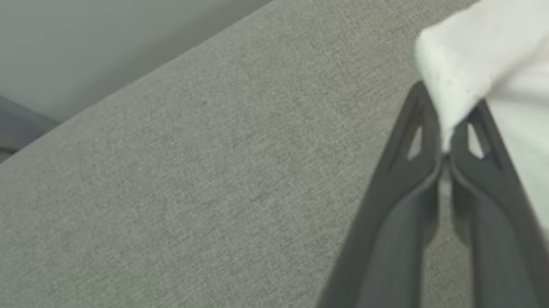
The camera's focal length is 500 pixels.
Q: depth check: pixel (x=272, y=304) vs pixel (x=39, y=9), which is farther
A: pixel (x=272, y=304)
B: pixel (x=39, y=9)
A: B
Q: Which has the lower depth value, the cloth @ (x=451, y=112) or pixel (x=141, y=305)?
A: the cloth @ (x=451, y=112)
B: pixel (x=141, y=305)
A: A
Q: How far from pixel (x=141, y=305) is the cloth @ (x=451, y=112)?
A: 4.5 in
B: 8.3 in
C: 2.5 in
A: B
